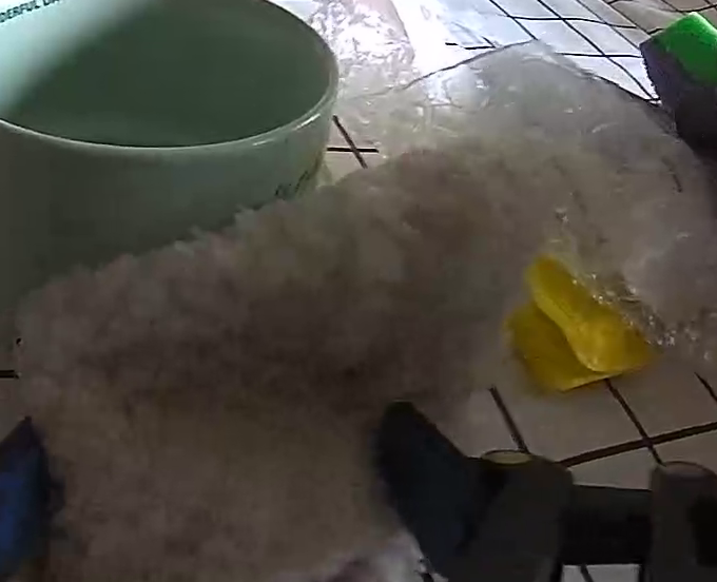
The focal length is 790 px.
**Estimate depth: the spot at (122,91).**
187 mm

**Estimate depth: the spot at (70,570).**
113 mm

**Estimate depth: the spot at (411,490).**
113 mm

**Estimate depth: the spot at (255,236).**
123 mm

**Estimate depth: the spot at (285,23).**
173 mm

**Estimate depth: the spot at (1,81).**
163 mm

